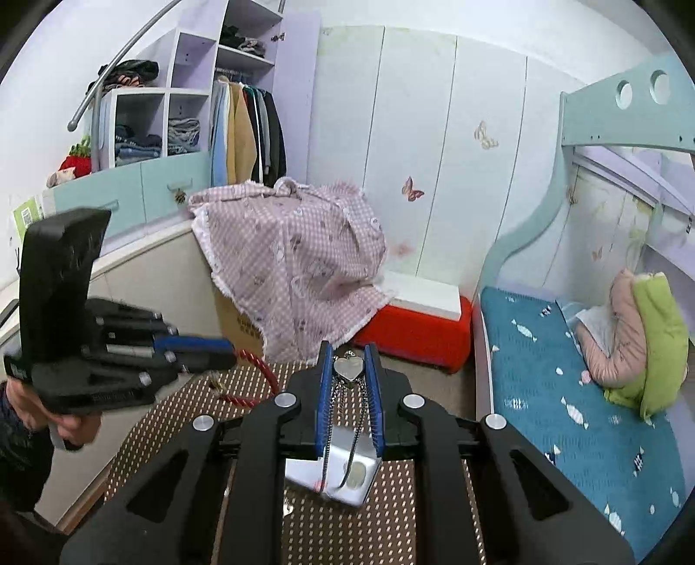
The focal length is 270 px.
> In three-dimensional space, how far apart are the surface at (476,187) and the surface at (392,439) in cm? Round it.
145
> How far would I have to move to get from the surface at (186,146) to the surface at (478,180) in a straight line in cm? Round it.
142
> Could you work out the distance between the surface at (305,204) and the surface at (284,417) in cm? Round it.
101
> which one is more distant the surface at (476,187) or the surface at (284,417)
surface at (476,187)
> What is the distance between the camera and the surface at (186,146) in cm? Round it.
91
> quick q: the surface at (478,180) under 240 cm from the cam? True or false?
true
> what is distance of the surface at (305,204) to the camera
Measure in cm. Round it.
101
